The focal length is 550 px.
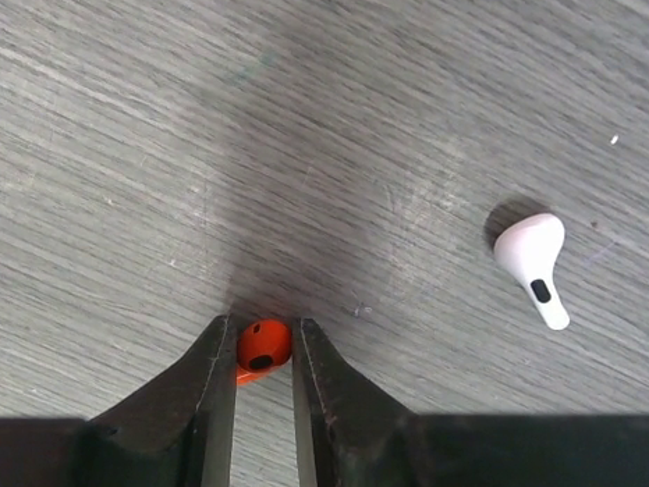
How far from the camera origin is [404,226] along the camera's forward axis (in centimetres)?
13.9

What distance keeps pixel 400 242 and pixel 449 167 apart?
0.022 m

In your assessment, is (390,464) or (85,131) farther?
(85,131)

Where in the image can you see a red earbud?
(263,345)

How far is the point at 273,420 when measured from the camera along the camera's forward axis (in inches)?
6.31

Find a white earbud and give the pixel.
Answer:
[531, 265]

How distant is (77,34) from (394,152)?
7.9 cm

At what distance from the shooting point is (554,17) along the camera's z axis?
0.403 ft

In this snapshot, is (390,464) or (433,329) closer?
(390,464)

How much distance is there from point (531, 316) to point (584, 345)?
1.7cm

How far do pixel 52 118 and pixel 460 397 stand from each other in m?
0.131

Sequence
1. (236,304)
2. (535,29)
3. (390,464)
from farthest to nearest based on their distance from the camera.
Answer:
1. (236,304)
2. (535,29)
3. (390,464)

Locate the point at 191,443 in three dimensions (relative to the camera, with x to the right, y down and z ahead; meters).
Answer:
(-0.017, 0.025, 0.066)

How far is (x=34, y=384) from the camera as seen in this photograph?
0.510ft

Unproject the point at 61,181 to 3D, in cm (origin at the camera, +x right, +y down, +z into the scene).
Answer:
(-6.7, -1.6, 13.4)

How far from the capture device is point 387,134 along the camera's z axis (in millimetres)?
131

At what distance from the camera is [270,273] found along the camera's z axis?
143 millimetres

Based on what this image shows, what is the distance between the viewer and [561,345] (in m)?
0.152

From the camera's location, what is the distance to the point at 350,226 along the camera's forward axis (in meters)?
0.139
